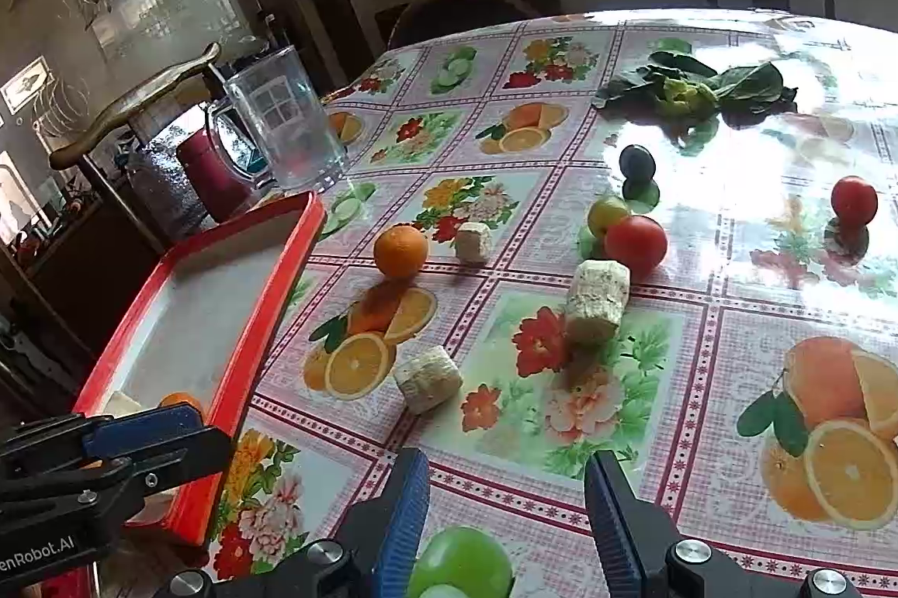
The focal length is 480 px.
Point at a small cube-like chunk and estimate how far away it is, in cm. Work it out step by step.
Pixel: (599, 285)
Endpoints: (590, 343), (603, 260)
Size in pixels = √((603 − 590)² + (343 − 260)²) = 84 px
Real size ≈ 4.0 cm
Depth = focal length × real size ÷ size in pixels = 480 × 4.0 ÷ 84 = 22.9 cm
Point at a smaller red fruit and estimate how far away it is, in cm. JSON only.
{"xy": [854, 202], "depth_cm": 21.0}
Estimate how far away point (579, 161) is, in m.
0.338
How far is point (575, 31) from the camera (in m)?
0.455
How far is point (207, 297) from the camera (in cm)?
37.0
